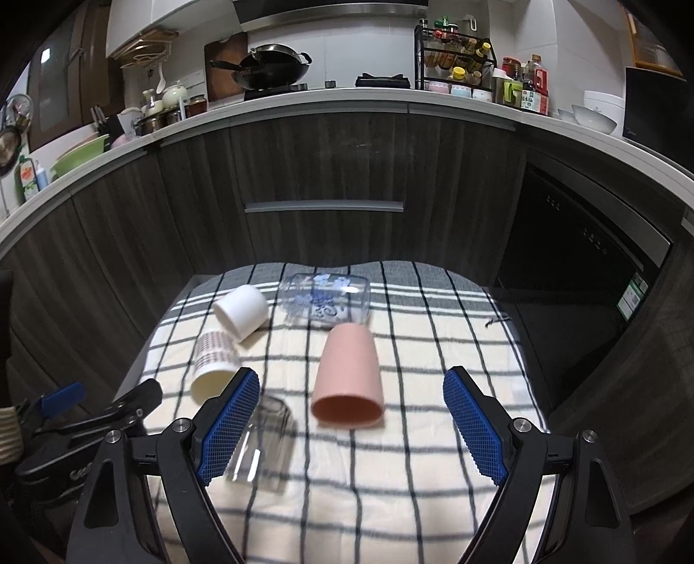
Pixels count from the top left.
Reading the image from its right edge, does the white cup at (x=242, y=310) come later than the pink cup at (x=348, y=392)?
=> yes
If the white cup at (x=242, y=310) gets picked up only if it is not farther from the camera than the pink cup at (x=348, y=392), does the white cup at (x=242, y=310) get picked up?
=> no
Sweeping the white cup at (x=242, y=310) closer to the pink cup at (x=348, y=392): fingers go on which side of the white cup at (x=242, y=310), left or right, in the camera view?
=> left
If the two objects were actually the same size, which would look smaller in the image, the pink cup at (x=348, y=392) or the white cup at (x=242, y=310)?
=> the white cup
